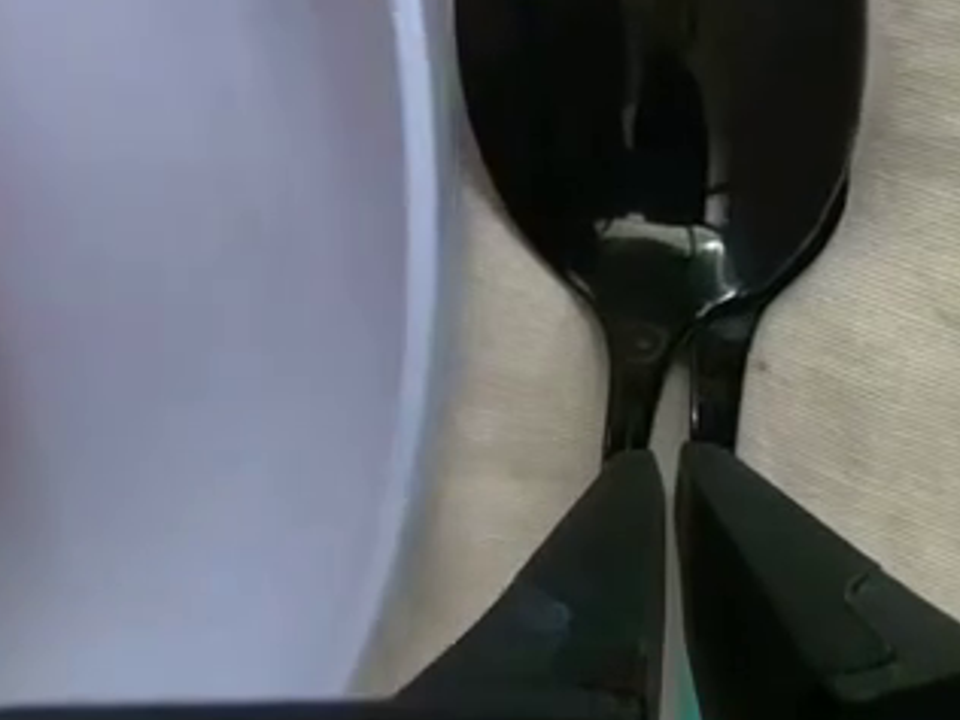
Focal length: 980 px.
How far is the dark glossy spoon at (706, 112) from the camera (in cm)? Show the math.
Physical span ≈ 4.3 cm
Edges: (469, 112), (855, 112)
Span in the image = 855 - 469 = 386 px
Distance from the camera = focal length × physical span / span in the image = 980 × 4.3 / 386 = 10.9 cm
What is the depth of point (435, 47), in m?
0.112
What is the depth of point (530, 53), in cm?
11.0
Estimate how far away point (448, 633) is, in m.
0.128
